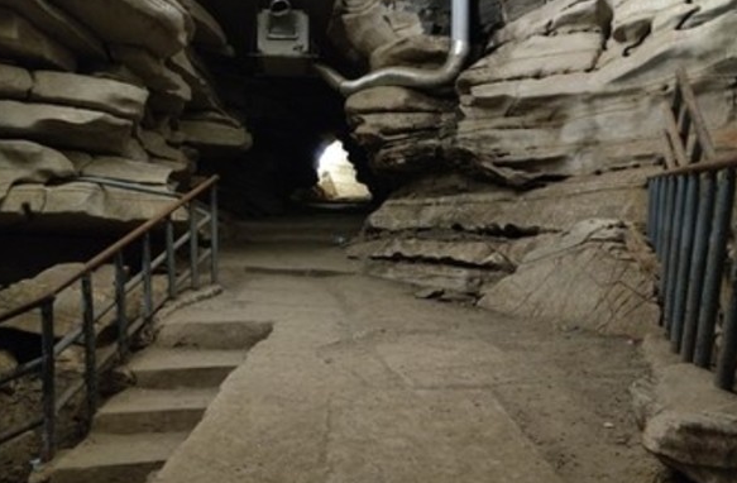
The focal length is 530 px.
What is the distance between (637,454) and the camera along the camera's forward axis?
2.24m

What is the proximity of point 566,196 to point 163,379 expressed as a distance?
421 cm

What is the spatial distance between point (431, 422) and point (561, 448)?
60 cm

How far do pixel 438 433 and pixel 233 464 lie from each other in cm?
92

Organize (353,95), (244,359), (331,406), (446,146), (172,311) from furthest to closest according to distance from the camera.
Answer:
(353,95)
(446,146)
(172,311)
(244,359)
(331,406)

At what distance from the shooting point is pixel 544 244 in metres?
5.29

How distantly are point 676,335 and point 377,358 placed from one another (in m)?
1.82

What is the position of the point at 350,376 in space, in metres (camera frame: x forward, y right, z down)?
(3.29, -0.11, 0.83)

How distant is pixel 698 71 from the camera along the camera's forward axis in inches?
183

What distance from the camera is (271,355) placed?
11.9 ft

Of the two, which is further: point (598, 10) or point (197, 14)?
point (197, 14)

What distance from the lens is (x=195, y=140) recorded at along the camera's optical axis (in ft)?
28.1

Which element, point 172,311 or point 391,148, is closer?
point 172,311

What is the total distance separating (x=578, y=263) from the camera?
4.57 meters

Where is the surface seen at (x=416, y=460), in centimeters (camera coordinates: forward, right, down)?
(223, 20, 92)

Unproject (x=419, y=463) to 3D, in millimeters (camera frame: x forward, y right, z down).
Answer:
(2215, 210, 920)

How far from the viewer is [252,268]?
716 cm

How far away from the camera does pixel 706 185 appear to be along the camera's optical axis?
104 inches

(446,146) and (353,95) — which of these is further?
(353,95)

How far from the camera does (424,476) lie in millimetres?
2119

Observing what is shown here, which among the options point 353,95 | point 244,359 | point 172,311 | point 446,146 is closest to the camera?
point 244,359

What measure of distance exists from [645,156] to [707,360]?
10.3 feet

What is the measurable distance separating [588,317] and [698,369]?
5.98ft
